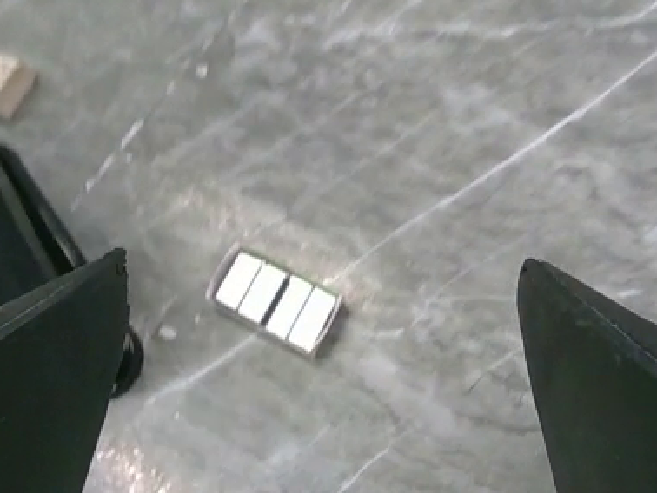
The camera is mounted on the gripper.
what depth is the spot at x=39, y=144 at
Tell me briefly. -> Roughly 369 mm.
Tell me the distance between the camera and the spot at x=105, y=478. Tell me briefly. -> Depth: 310 mm.
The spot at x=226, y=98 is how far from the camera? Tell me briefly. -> Close to 362 mm.
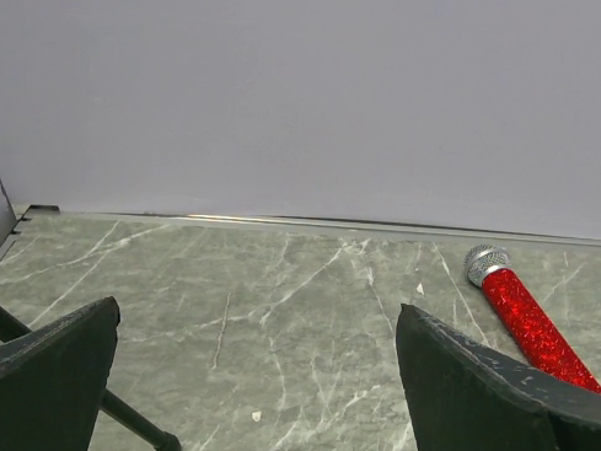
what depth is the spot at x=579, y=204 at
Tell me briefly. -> Roughly 656 mm.
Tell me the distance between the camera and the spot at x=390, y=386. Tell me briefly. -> Depth: 460 mm.
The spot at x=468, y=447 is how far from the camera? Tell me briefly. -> Close to 92 mm.
